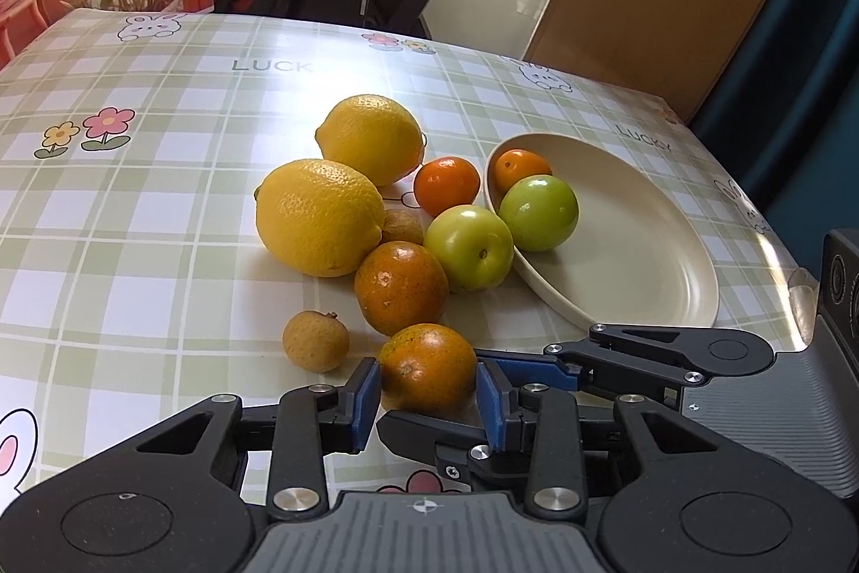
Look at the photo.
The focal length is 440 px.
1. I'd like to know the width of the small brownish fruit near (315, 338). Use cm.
roughly 3 centimetres
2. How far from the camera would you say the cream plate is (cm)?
Roughly 30 centimetres.
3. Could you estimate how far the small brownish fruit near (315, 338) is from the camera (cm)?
It's roughly 18 centimetres from the lens.
